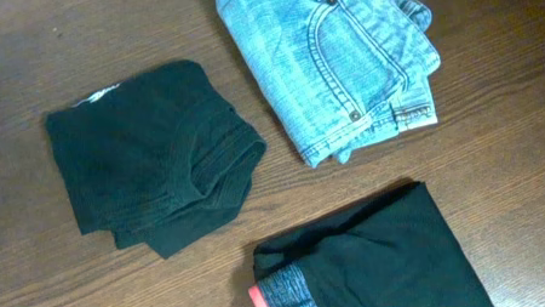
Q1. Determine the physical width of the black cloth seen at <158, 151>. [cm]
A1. About 16.3cm across.

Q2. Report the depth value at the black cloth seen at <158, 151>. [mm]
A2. 337mm or so.

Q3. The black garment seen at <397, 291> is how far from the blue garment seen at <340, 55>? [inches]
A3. Straight line: 8.4in.

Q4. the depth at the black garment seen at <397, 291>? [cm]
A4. The black garment seen at <397, 291> sits about 33.7cm away.

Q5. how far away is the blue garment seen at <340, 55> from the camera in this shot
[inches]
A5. About 13.8in.

